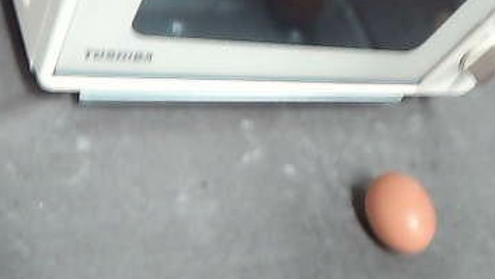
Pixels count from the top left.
the egg @ [398, 208] width estimate:
1.8 inches
